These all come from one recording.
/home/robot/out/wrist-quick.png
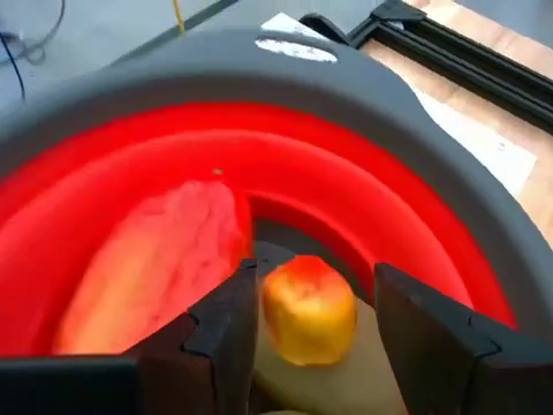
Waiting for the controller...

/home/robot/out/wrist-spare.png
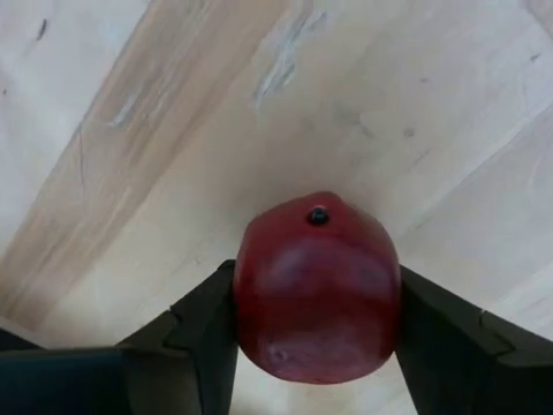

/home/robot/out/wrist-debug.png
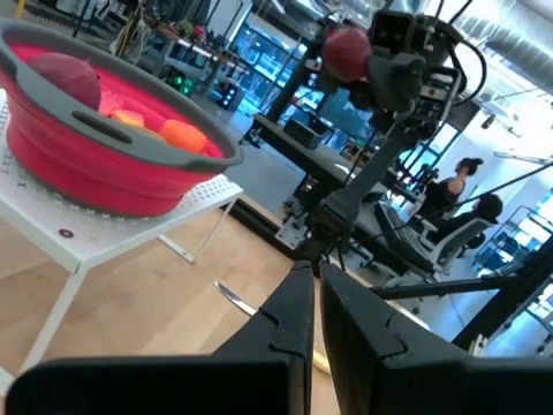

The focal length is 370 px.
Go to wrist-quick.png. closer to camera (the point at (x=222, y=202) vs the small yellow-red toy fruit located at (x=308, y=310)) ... the small yellow-red toy fruit located at (x=308, y=310)
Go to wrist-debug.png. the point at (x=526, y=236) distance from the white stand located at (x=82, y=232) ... 5.040 metres
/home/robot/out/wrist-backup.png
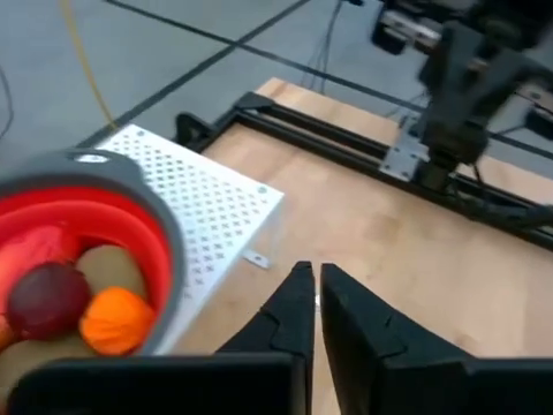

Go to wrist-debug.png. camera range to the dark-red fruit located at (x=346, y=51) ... 0.355 metres
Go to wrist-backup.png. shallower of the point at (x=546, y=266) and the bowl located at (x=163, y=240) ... the bowl located at (x=163, y=240)
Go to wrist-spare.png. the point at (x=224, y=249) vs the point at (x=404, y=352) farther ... the point at (x=224, y=249)
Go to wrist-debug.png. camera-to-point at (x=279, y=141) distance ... 1.294 metres
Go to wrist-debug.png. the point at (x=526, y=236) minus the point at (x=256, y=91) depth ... -0.808 metres
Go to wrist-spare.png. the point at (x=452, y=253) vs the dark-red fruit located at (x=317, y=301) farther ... the point at (x=452, y=253)
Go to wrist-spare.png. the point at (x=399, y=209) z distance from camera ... 0.111 metres
